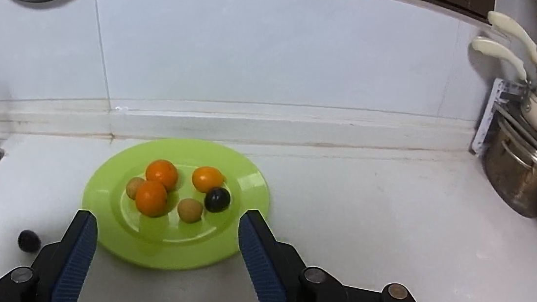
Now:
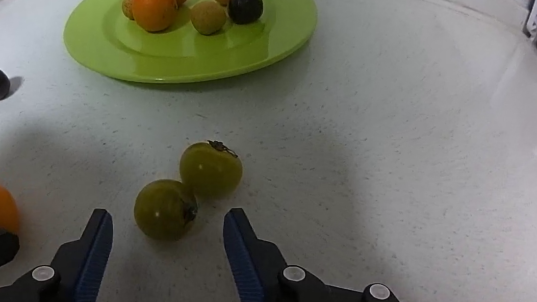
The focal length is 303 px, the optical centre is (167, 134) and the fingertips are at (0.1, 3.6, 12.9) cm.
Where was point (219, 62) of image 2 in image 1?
[197, 250]
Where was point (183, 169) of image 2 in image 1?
out of view
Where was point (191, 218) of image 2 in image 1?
out of view
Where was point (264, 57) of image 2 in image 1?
[229, 250]
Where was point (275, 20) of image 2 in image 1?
[240, 205]
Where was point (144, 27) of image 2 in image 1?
[142, 212]
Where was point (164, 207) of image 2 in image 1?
out of view
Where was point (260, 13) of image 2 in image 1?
[228, 205]
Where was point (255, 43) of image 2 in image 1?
[223, 234]
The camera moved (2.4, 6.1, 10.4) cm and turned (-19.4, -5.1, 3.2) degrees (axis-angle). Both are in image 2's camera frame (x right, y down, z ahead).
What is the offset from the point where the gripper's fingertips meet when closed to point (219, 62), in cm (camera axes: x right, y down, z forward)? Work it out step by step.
Match in image 1: (197, 250)
Lens distortion: too large to triangulate
Depth by eye ≈ 19.1 cm
Right of the camera ≈ 3.4 cm
Down from the camera ≈ -4.7 cm
From the fingertips = (right, down, depth) - fingertips = (3.4, -4.7, 19.1) - (0.1, 3.6, 12.9) = (3.3, -8.3, 6.2) cm
If I closed now, would that point be between the fingertips? no
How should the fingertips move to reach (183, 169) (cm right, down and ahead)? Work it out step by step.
Match in image 1: out of view, so can't triangulate
Depth by eye ≈ 13.9 cm
Right of the camera = (x - centre x) * depth / focal length = (183 - 167) * 13.9 / 303 = 0.7 cm
Down from the camera = (y - centre y) * depth / focal length = (169 - 134) * 13.9 / 303 = 1.6 cm
From the fingertips = (right, down, depth) - fingertips = (0.7, 1.6, 13.9) - (0.1, 3.6, 12.9) = (0.6, -2.0, 1.0) cm
If I closed now, would that point be between the fingertips? maybe
